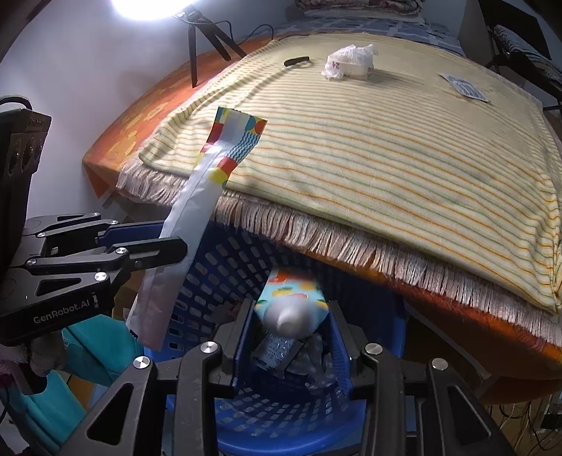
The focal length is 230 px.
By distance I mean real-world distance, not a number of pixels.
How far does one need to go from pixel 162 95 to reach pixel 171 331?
22.43 inches

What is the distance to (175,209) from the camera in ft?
0.491

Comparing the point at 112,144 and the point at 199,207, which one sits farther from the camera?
the point at 112,144

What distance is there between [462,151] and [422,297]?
138mm

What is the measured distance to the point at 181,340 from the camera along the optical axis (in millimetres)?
231

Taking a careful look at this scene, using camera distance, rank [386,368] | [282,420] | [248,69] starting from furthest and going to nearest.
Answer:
[248,69], [282,420], [386,368]

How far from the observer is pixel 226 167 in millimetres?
160

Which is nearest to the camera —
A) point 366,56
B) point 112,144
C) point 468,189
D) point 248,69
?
point 468,189

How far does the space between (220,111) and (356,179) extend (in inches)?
4.60

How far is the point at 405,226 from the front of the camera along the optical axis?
12.8 cm

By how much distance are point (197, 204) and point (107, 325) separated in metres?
0.360

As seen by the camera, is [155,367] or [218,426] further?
[218,426]

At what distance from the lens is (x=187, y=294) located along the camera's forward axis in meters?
0.254

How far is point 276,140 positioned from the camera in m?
0.198

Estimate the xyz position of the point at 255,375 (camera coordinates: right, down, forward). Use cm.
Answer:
(-4.3, 24.1, 31.7)

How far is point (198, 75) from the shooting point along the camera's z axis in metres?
0.467

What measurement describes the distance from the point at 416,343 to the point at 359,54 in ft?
1.479

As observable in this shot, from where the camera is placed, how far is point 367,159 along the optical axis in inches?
6.40

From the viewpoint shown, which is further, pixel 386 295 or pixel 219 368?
pixel 386 295

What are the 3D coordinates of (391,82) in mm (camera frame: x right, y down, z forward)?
(135, -186, 219)

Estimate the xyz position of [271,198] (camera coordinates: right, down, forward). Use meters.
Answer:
(-0.007, -0.021, 0.165)

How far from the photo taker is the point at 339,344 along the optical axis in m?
0.081
